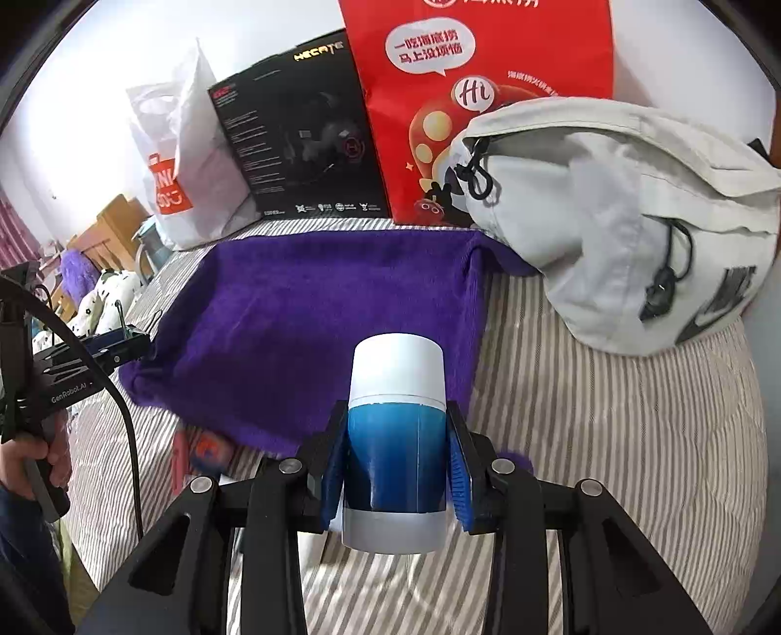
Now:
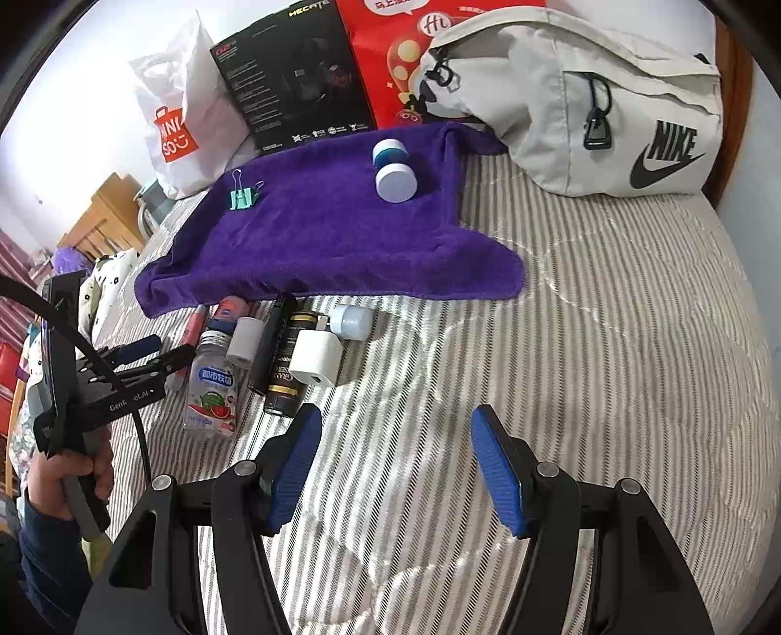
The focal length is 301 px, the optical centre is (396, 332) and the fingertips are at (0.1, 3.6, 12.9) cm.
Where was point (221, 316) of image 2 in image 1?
[204, 457]
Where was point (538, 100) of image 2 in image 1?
[600, 247]
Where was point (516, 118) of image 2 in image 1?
[563, 253]
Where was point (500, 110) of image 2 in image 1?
[546, 244]
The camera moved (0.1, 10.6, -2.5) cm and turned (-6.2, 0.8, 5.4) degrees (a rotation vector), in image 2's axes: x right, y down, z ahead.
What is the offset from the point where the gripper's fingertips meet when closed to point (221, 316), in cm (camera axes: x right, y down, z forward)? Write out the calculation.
Match in image 1: (204, 457)
Lens distortion: too large to triangulate
Depth by eye: about 22.1 cm
Right of the camera: about -14.6 cm
Down from the camera: about -1.3 cm
Offset = (right, down, depth) - fingertips = (-14.6, -1.3, 22.1) - (0.1, 3.6, 12.9) = (-14.7, -4.9, 9.2) cm
Would the fingertips close on that exact spot? no
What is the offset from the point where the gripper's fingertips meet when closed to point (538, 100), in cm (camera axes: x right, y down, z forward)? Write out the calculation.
Match in image 1: (600, 247)
Lens distortion: too large to triangulate
Depth by eye: about 16.3 cm
Right of the camera: about 11.0 cm
Down from the camera: about -18.1 cm
Offset = (right, down, depth) - fingertips = (11.0, -18.1, 16.3) - (0.1, 3.6, 12.9) = (10.9, -21.7, 3.4) cm
Would the fingertips close on that exact spot? no
